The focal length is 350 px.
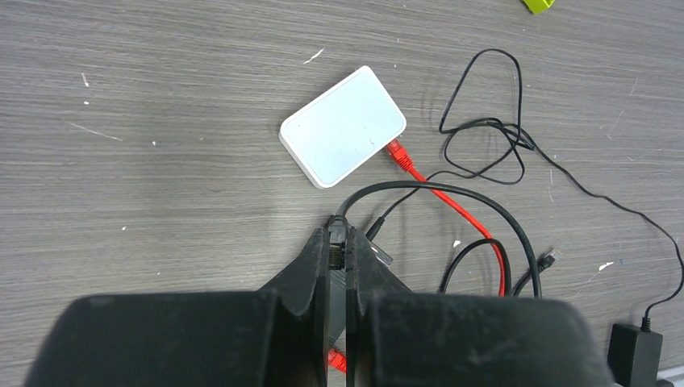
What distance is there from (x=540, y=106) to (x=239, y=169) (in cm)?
35.2

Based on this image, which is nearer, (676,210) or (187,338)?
(187,338)

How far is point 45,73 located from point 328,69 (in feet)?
0.733

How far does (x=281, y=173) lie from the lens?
12.43 inches

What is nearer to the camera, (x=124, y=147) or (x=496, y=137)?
(x=124, y=147)

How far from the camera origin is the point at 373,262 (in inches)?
4.12

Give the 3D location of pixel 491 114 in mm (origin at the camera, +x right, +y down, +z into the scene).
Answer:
(167, -91, 388)

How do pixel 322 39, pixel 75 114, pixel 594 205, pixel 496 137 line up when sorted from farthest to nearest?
1. pixel 594 205
2. pixel 496 137
3. pixel 322 39
4. pixel 75 114

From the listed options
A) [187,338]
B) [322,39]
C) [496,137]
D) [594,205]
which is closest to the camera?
[187,338]

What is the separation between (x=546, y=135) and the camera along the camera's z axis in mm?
413

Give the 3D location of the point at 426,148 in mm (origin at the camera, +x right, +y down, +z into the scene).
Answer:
(88, -49, 362)

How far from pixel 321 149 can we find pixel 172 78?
136 millimetres

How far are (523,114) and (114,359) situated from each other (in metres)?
0.451

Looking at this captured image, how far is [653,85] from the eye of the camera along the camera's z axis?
0.469 meters

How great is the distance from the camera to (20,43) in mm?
255

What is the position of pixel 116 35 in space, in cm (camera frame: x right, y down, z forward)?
(-17.9, -12.7, 27.4)

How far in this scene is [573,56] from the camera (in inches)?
16.68

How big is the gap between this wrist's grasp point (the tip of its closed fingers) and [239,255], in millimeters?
182

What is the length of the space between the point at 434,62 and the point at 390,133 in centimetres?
10.8

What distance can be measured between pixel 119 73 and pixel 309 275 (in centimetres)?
27.5

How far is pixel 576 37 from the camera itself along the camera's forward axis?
42.4 cm

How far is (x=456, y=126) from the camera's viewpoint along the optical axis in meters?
0.373

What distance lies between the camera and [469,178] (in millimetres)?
376

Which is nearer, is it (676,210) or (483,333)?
(483,333)

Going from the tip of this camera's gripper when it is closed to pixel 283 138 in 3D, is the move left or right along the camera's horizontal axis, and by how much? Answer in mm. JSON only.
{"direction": "left", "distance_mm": 47}

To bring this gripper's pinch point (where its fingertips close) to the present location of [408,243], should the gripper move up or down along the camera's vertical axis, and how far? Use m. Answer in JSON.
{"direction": "down", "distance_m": 0.031}

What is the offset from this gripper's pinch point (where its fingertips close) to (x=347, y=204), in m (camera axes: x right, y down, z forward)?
(0.008, -0.010, 0.183)
